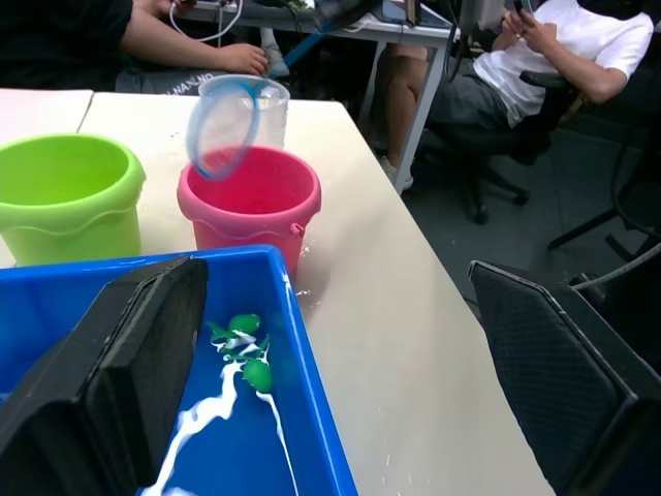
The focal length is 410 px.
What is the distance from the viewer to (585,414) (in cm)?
6.2

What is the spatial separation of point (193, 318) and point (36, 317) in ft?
0.737

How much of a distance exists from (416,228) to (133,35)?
840 millimetres

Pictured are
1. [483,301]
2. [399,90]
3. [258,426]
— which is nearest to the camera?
[483,301]

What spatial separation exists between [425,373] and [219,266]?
0.177 meters

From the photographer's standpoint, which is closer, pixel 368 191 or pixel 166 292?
pixel 166 292

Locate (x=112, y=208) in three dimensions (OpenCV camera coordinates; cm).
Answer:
(-14.9, -2.9, 27.5)

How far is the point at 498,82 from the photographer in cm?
124.9

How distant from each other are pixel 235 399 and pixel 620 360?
235 millimetres

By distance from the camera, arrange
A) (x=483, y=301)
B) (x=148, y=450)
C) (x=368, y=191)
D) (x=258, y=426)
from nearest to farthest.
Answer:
1. (x=148, y=450)
2. (x=483, y=301)
3. (x=258, y=426)
4. (x=368, y=191)

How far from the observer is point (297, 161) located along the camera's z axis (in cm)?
32.8

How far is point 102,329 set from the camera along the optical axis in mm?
61

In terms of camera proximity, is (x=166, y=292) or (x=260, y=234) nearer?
(x=166, y=292)

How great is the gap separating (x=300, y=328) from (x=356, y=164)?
38.6cm

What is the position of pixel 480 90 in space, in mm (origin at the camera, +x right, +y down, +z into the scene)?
(467, -494, 1239)

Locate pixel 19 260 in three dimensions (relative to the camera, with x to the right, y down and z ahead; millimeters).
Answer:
(-226, 7, 291)

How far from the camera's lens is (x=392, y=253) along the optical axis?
0.425 m

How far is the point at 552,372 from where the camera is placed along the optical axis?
0.068 metres

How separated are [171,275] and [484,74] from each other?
141.2 cm

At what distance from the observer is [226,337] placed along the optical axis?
28.2 centimetres

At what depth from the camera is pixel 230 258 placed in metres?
0.265

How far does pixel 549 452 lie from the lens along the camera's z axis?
0.069 m
